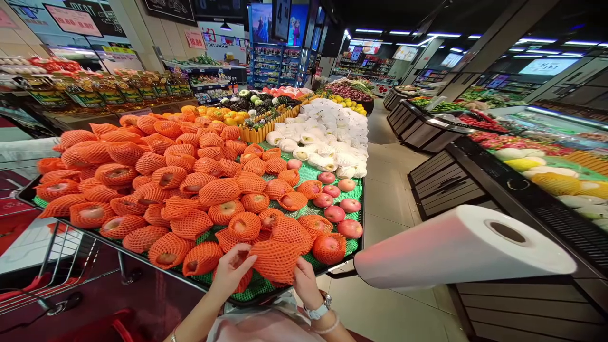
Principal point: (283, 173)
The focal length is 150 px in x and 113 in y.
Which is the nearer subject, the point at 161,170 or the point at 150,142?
the point at 161,170

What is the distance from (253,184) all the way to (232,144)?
0.378 m

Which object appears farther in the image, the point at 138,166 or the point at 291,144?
the point at 291,144

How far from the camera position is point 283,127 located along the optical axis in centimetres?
85.3

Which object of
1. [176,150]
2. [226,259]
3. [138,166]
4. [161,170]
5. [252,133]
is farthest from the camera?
[252,133]

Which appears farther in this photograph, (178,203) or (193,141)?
(193,141)

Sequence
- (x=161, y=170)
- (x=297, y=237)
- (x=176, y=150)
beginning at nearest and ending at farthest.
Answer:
(x=297, y=237) → (x=161, y=170) → (x=176, y=150)

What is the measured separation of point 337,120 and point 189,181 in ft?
3.640

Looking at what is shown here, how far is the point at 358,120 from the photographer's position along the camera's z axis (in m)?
1.509

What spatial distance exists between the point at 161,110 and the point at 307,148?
1991 mm

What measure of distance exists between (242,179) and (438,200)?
8.799ft

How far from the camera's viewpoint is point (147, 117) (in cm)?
67.4

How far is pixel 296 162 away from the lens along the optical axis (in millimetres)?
720

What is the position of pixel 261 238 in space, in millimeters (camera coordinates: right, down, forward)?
(-66, 257, 444)

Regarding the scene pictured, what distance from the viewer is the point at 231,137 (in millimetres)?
770

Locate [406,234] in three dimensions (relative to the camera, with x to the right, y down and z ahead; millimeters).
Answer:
(233, 154, 283)

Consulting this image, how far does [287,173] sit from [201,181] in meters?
0.318

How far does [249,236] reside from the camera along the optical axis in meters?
0.397

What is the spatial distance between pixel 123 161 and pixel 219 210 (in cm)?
40.2

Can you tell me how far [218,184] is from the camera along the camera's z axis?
44.3cm

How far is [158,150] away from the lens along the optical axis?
0.601 m

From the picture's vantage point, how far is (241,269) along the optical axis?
271 millimetres

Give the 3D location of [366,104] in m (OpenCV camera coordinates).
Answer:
(1.838, -2.010, 3.313)
